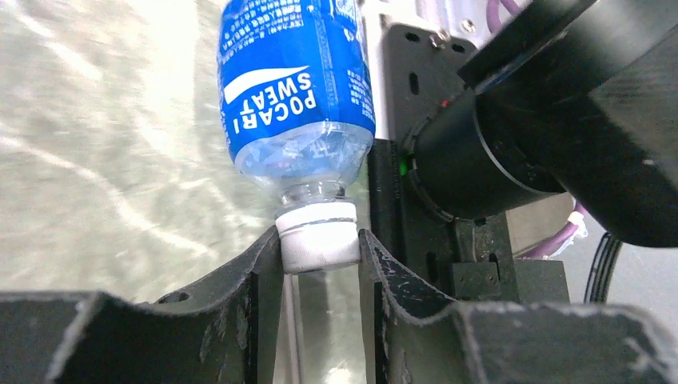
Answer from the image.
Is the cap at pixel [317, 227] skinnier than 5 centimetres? yes
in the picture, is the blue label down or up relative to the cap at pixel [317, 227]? up
